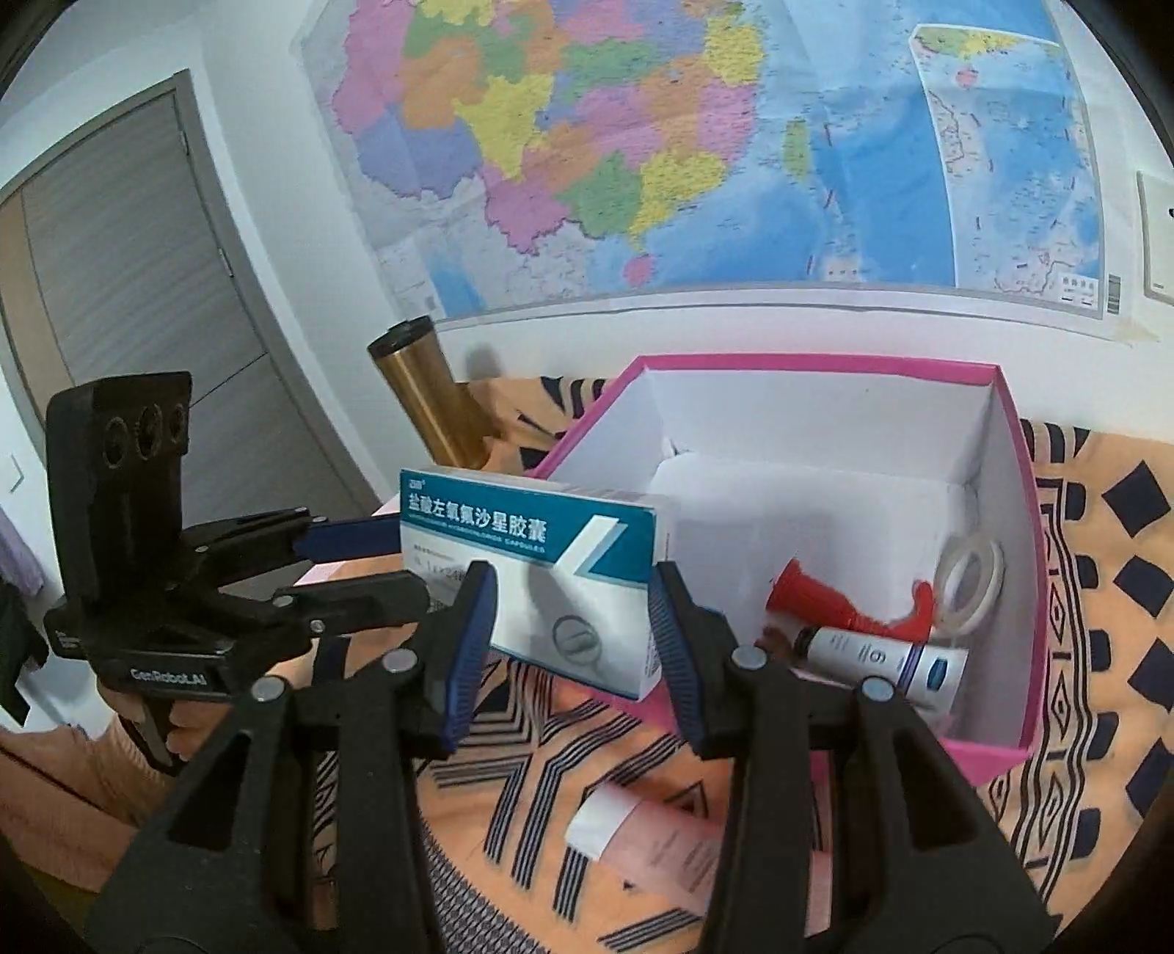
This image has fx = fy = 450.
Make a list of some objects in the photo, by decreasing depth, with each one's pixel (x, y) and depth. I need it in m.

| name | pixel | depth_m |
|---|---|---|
| gold tumbler | [454, 429] | 0.527 |
| pink white storage box | [861, 471] | 0.305 |
| red plastic object | [796, 593] | 0.232 |

